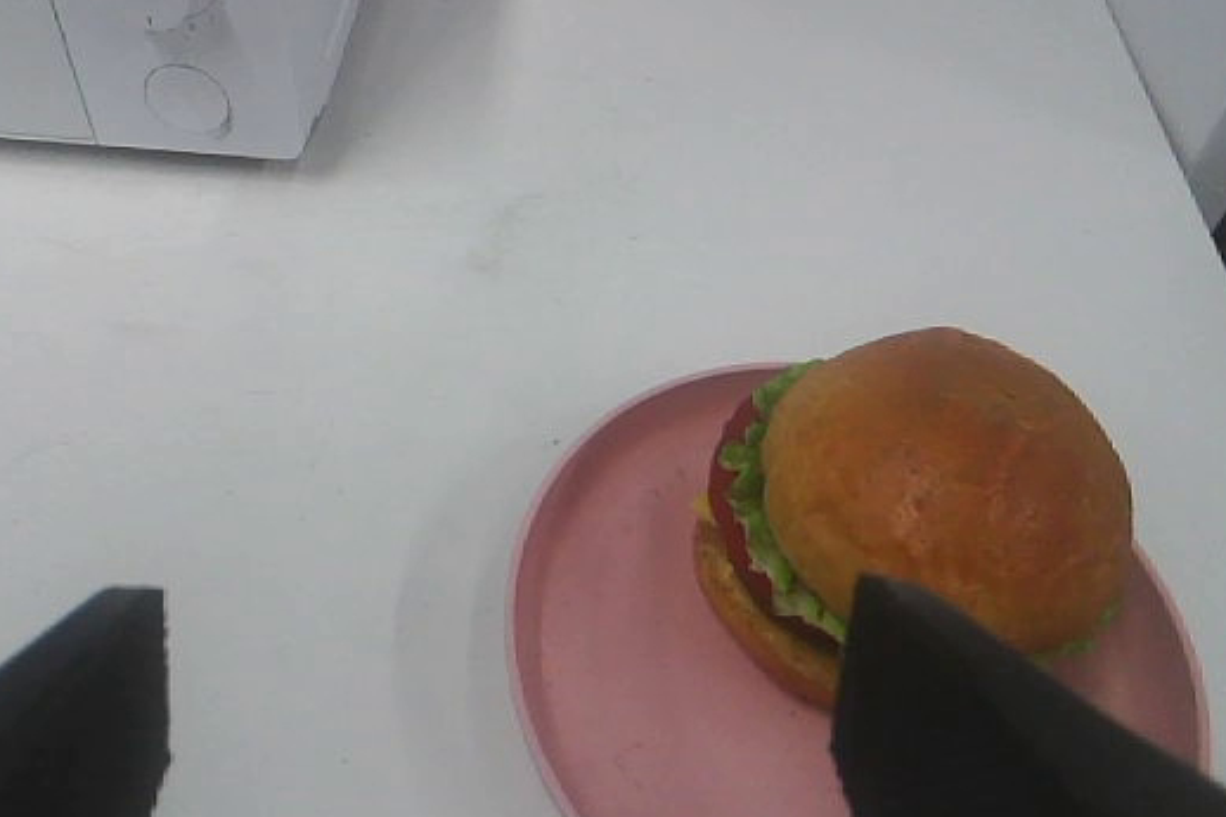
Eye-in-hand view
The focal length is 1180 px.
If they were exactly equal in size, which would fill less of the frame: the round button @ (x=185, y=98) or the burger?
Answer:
the round button
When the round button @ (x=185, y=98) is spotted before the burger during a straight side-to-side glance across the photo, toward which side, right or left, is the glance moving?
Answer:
right
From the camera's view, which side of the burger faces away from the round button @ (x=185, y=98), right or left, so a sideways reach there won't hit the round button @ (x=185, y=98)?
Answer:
right
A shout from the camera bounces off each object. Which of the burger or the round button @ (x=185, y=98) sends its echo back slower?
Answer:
the round button
